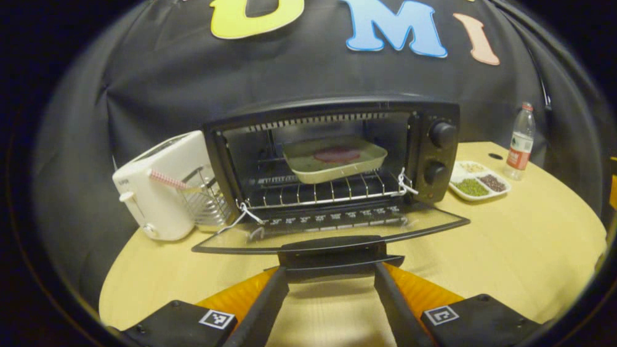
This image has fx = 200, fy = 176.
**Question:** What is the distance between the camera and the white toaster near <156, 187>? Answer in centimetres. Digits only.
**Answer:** 25.7

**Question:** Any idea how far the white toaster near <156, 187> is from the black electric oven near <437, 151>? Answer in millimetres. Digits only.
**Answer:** 445

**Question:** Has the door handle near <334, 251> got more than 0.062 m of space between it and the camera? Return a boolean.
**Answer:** True

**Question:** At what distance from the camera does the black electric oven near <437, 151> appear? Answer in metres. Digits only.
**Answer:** 0.237

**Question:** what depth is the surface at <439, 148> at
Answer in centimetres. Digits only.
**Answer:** 23.3

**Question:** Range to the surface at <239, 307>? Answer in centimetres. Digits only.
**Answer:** 8.0

